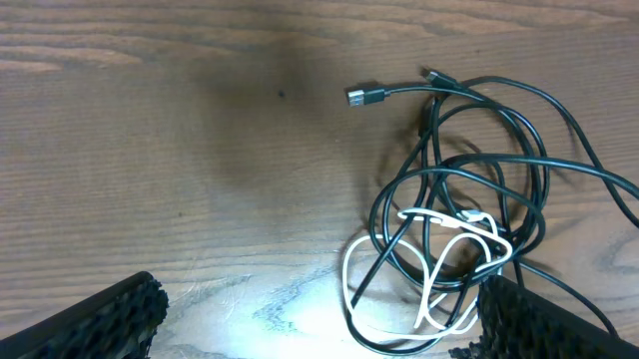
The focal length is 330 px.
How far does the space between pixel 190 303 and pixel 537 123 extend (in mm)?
336

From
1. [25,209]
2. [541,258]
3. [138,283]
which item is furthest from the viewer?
[541,258]

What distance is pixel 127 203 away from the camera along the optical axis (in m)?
0.248

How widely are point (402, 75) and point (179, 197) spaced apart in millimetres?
212

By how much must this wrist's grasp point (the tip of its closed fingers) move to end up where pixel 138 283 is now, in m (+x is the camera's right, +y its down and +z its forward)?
(-0.047, -0.006, -0.011)

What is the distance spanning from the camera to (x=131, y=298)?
81 millimetres

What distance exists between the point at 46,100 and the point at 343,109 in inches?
9.09

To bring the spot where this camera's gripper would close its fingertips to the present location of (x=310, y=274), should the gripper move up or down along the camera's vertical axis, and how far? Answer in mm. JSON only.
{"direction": "down", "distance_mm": 43}

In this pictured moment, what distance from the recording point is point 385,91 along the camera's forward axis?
0.270 m

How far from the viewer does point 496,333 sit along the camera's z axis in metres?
0.086

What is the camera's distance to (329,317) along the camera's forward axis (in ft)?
0.858

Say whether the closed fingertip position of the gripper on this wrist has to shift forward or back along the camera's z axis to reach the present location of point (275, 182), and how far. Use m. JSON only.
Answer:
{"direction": "forward", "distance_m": 0.167}

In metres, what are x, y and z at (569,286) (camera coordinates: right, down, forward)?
(0.206, 0.089, 0.267)

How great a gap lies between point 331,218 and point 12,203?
0.789 ft

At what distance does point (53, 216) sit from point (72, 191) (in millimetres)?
23

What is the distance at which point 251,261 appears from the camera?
0.257 metres

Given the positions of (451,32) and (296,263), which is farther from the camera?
(451,32)

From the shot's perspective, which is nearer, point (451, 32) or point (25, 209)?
point (25, 209)

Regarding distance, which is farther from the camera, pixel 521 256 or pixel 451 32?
pixel 451 32

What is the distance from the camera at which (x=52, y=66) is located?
0.811ft

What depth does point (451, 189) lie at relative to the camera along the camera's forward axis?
0.918 ft

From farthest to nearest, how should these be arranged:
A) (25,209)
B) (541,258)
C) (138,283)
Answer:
(541,258), (25,209), (138,283)

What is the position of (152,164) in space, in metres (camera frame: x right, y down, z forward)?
(-0.133, -0.013, 0.252)

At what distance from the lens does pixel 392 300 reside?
26.8cm

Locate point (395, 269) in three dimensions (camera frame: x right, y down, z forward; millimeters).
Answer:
(62, 75, 270)

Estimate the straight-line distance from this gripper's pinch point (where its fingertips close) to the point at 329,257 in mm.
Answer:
171

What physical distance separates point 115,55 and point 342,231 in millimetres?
229
